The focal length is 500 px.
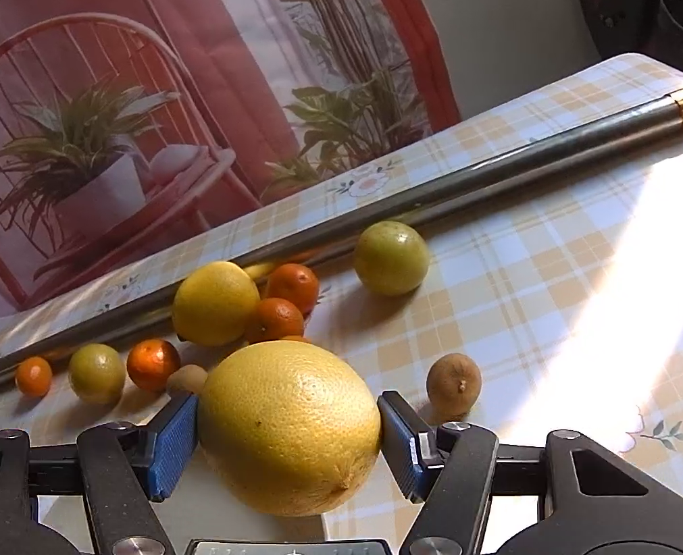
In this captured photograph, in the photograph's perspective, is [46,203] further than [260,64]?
No

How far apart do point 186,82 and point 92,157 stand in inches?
7.42

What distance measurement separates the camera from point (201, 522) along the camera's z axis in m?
0.239

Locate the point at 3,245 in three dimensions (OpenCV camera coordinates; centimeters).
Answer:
(-50.4, -5.1, 63.5)

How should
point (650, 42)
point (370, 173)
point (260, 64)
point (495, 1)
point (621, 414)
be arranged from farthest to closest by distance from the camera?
point (495, 1), point (650, 42), point (260, 64), point (370, 173), point (621, 414)

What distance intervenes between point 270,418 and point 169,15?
737 mm

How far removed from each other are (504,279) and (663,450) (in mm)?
144

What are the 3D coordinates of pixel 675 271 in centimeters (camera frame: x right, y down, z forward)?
(18.8, -0.4, 23.8)

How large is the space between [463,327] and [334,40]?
717 millimetres

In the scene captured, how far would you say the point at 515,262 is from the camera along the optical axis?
301mm

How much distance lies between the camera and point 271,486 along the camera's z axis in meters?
0.116

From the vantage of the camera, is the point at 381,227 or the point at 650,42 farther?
the point at 650,42

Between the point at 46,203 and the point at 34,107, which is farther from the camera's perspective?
the point at 46,203

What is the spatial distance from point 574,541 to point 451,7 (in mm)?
1401

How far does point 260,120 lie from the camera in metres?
0.817

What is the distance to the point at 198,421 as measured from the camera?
0.127m

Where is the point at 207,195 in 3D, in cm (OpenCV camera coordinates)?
(-21.8, -13.5, 79.6)

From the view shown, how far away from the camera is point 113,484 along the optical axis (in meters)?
0.070

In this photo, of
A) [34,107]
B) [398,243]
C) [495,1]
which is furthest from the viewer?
[495,1]

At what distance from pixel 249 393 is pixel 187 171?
708 mm

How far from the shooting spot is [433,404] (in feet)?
0.778

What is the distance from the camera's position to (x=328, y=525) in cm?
21.8

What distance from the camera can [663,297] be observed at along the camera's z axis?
231mm
